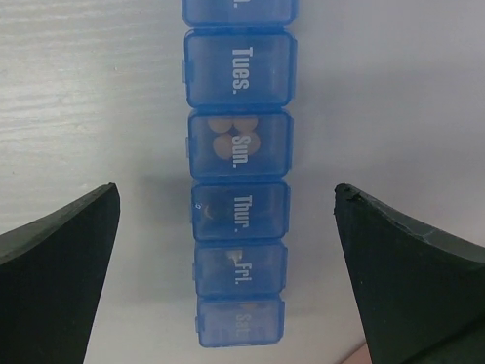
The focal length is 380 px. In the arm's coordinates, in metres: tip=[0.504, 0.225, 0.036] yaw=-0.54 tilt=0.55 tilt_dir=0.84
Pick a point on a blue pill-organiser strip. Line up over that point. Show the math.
Blue pill-organiser strip: pixel (238, 137)
Spot straight below the gripper: (226, 190)
Error right in the image ~ 0.005 m
Error up in the image ~ 0.021 m
Image right, in the arm's axes = (cos(yaw), sin(yaw)) = (cos(-0.54), sin(-0.54)) = (0.858, -0.514)
Image up, in the arm's axes = (-sin(yaw), cos(yaw)) = (0.514, 0.858)
Move = error right * image right + error up * image up = 0.005 * (0.858, -0.514) + 0.021 * (0.514, 0.858) = (0.015, 0.015) m
Target = tip + move = (0.504, 0.225) + (0.015, 0.015) = (0.519, 0.240) m
Distance to move = sqrt(0.015**2 + 0.015**2) = 0.021 m
Lined up before the move (within 0.02 m)? 0.021 >= 0.02, so no
